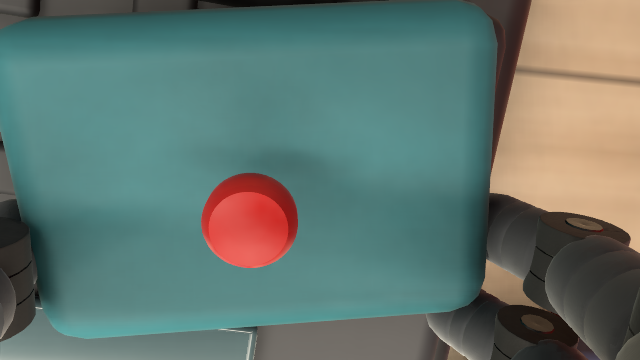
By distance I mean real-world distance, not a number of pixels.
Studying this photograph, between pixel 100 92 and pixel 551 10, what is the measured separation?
208 millimetres

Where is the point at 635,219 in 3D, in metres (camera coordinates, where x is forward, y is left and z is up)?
(0.262, -0.171, -0.021)

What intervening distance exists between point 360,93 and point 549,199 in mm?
181

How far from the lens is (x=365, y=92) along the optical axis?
119mm

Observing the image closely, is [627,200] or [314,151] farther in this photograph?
[627,200]

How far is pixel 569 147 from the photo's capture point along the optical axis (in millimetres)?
249

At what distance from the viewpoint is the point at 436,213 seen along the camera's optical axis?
0.129 meters

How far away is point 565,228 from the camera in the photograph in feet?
0.396

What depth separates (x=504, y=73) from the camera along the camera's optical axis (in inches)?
7.93

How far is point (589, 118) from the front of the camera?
24.5cm

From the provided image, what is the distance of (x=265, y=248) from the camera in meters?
0.099

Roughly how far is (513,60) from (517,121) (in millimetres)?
50

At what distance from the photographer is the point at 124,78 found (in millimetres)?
114

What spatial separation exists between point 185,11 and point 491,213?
0.100 m

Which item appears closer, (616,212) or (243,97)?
(243,97)

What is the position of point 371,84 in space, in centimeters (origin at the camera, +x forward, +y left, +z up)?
(11.8, -1.3, 2.3)

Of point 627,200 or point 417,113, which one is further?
point 627,200

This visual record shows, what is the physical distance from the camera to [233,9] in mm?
121

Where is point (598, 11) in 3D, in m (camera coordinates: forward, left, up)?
(0.231, -0.133, 0.081)

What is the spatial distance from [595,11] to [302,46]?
0.185 m

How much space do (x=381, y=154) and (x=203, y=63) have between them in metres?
0.049
